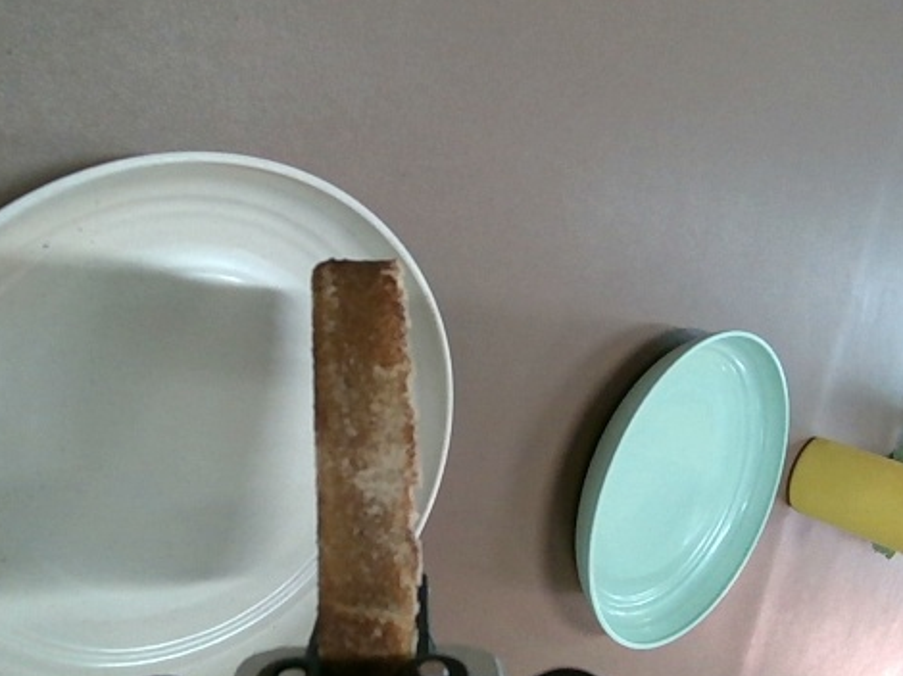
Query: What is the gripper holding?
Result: A browned piece of bread or toast
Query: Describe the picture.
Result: A gripper holds a browned piece of what looks like toast by a large off-white plate, with a mint green dish and a yellow cylindrical object to the right on a greyish-brown surface.
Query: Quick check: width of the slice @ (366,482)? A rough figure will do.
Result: 17 mm.
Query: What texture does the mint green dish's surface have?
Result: It looks smooth and slightly shiny, with faint curved lines near the rim.
